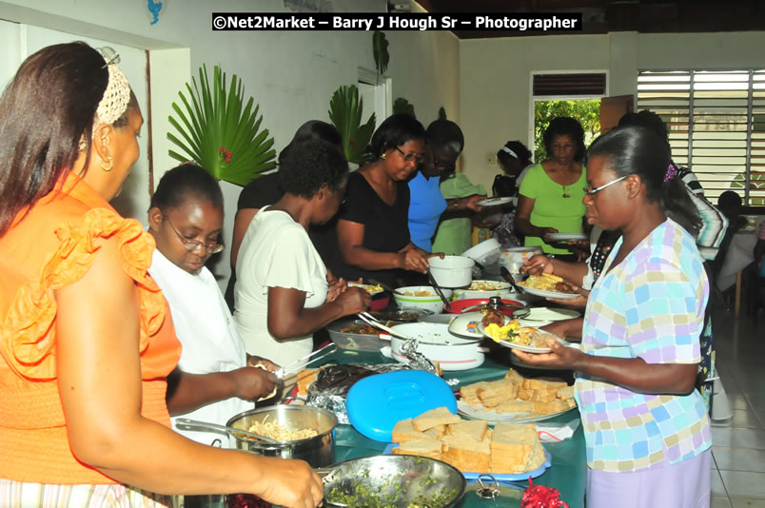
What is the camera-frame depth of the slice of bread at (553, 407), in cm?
197.6
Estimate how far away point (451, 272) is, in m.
3.176
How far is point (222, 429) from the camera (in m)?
1.341
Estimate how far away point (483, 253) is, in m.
3.783
